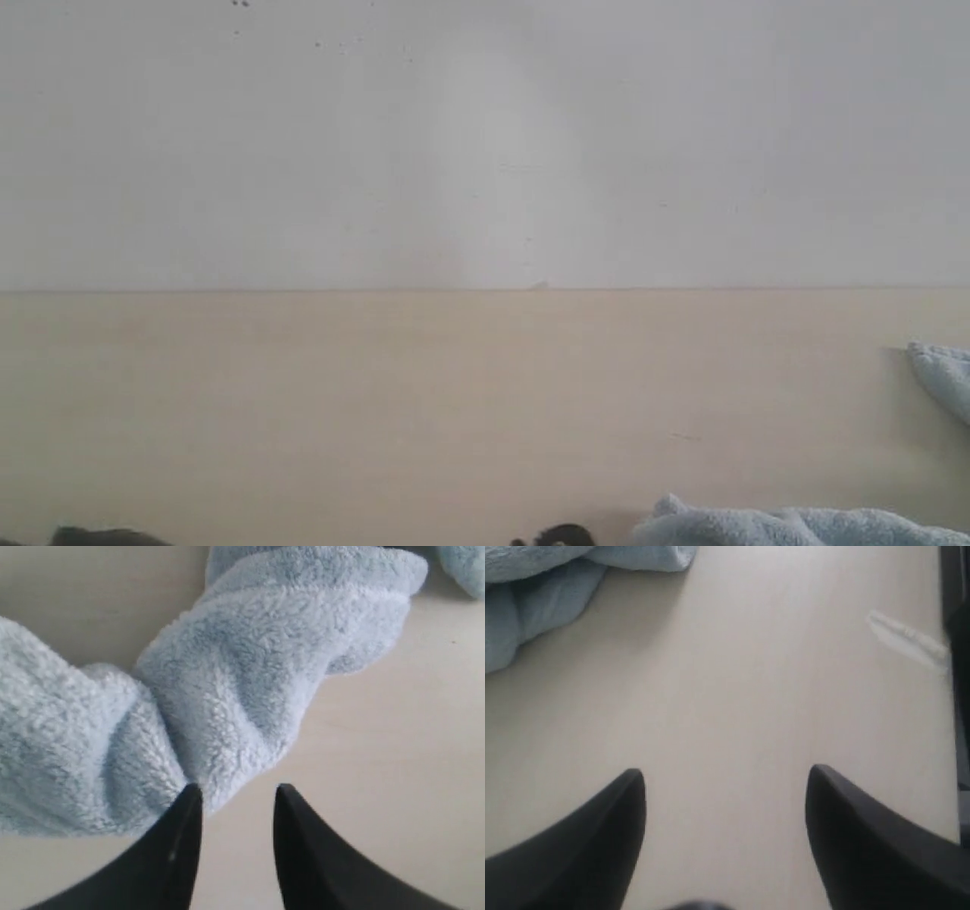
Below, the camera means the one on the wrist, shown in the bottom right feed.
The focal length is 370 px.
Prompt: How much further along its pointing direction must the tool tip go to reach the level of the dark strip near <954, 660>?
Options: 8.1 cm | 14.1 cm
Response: 14.1 cm

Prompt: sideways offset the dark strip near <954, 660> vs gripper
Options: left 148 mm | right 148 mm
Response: right 148 mm

